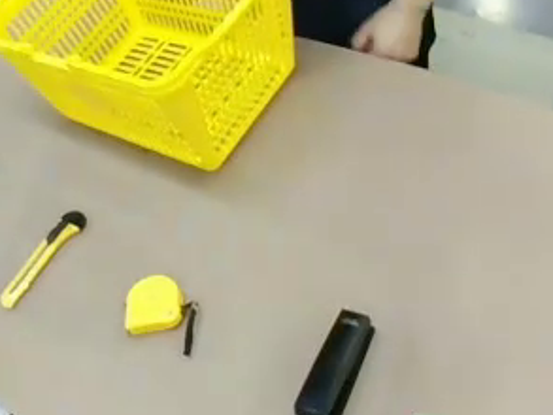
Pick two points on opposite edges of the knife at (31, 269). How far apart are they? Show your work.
True size ≈ 14.4 cm
Edge pixels: (2, 302), (82, 213)
Apparent size = √((82 − 2)² + (302 − 213)²) = 120 px
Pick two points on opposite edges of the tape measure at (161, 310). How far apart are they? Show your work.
True size ≈ 7.5 cm
Edge pixels: (126, 297), (193, 322)
Apparent size = √((193 − 126)² + (322 − 297)²) = 72 px
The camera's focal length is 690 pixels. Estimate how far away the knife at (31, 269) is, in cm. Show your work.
Distance = focal length × true size ÷ apparent size = 690 × 14.4 ÷ 120 = 82.8 cm
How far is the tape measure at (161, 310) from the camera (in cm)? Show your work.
Distance = focal length × true size ÷ apparent size = 690 × 7.5 ÷ 72 = 71.9 cm
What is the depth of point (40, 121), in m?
0.963
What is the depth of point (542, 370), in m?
0.559
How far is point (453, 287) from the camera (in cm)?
63.3
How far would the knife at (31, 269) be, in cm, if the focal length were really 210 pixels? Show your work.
Distance = focal length × true size ÷ apparent size = 210 × 14.4 ÷ 120 = 25.2 cm
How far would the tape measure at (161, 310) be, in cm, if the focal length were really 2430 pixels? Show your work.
Distance = focal length × true size ÷ apparent size = 2430 × 7.5 ÷ 72 = 253.1 cm
